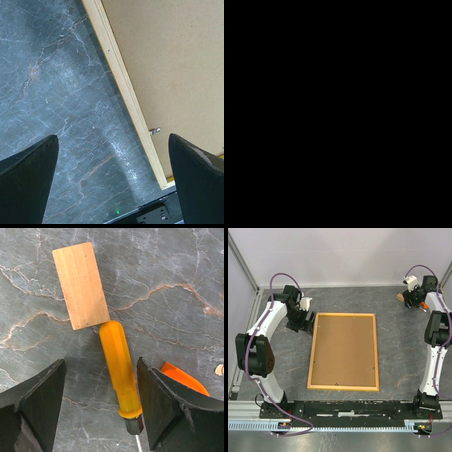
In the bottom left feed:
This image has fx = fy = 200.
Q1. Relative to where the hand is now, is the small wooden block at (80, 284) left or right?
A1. left

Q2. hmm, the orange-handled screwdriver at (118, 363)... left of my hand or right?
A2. right

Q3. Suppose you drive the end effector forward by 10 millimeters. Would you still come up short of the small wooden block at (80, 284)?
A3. yes

